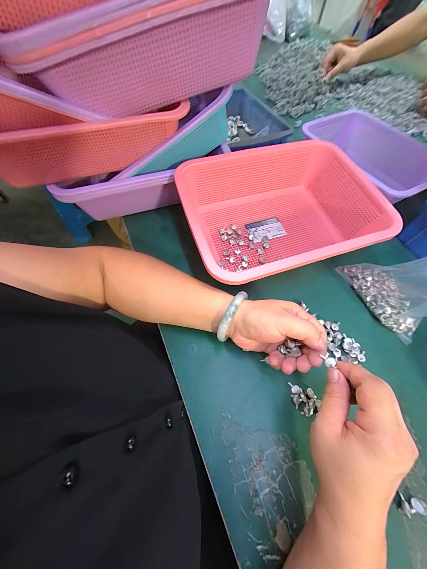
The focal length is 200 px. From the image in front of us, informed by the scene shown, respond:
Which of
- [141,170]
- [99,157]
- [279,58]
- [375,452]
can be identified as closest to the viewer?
[375,452]

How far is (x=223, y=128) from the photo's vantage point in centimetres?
32.6

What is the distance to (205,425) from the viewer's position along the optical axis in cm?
24.0

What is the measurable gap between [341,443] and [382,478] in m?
0.027

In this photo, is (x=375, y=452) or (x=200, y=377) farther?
(x=200, y=377)

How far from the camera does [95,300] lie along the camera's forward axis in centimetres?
25.6

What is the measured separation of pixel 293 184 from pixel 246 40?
0.761ft

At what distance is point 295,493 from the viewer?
8.38 inches

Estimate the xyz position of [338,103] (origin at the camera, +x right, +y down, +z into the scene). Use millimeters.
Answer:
(409, -590, 646)

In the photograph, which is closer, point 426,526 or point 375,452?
point 375,452

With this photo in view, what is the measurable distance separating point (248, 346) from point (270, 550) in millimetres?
192

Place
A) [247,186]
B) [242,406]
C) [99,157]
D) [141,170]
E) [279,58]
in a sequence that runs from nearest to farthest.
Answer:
[242,406] < [99,157] < [141,170] < [247,186] < [279,58]

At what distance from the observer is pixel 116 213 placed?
0.370 m

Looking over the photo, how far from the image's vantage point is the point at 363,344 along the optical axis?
0.287 metres

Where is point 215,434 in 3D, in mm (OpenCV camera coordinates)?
(2, 178, 235)

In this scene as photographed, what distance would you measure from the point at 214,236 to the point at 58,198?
0.812ft

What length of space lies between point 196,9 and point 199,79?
0.070m

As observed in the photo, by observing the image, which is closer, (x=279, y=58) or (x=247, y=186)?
(x=247, y=186)

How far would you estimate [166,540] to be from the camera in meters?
0.153

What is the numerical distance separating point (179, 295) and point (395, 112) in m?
0.879

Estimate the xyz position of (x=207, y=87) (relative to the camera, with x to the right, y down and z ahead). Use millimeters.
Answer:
(-9, -272, 272)

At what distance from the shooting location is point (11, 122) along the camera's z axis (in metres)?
0.234

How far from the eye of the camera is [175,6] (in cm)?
18.9
